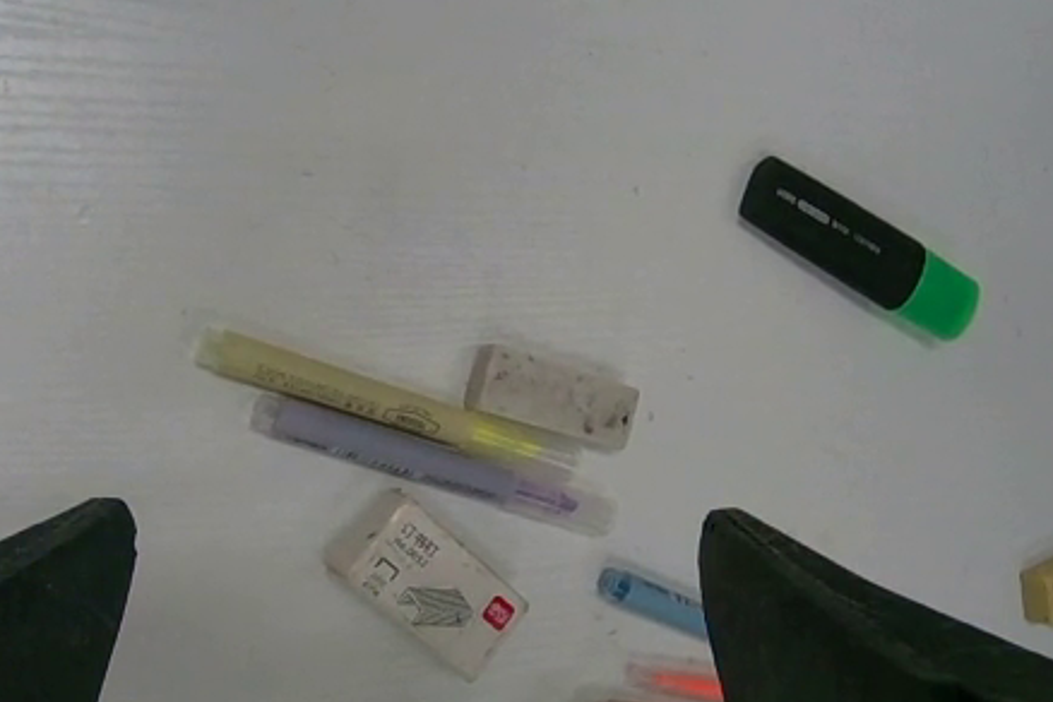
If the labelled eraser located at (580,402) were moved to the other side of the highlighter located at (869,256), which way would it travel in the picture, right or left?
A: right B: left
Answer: A: right
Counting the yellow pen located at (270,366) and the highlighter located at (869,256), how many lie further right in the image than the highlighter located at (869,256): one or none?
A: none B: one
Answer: A: none
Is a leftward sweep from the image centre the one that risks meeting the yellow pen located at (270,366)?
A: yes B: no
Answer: A: yes
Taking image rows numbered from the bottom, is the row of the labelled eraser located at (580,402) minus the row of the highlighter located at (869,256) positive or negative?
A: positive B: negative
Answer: B: negative
